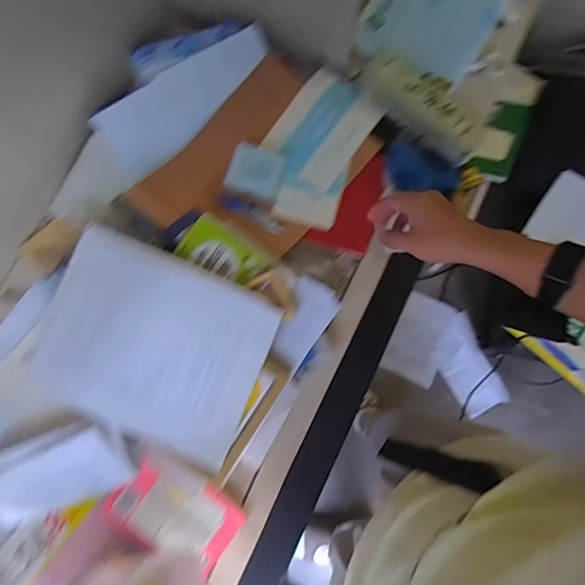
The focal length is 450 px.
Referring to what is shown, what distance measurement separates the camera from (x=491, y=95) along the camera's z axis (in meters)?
1.19

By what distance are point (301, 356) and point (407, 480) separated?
200mm

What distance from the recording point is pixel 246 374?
57.5 centimetres

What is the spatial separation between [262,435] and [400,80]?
1.863 ft

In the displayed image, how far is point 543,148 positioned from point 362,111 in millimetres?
792

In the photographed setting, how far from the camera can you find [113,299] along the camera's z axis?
1.924 feet

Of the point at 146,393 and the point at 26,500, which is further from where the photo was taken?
the point at 26,500

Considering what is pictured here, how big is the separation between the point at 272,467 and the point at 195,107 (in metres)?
0.57

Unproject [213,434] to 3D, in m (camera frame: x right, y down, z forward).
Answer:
(-0.098, 0.176, 0.562)

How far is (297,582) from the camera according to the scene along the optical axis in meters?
1.32

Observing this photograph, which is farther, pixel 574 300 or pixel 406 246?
pixel 406 246

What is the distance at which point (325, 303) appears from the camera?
62.9cm

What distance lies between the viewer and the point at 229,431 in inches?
22.19

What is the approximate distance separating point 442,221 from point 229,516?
466 millimetres

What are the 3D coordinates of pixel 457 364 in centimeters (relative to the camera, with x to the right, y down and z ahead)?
(49.7, 21.8, 136.6)

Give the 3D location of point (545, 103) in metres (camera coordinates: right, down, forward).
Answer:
(0.639, -0.479, 1.150)

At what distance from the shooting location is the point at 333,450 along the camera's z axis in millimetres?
734

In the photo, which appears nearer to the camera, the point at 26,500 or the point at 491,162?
the point at 26,500

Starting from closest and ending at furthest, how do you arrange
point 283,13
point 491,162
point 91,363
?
1. point 91,363
2. point 283,13
3. point 491,162

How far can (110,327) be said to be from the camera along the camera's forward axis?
58.1 cm

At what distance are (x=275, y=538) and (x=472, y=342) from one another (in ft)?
2.94

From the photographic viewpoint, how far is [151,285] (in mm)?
589

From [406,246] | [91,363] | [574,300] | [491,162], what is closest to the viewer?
[574,300]
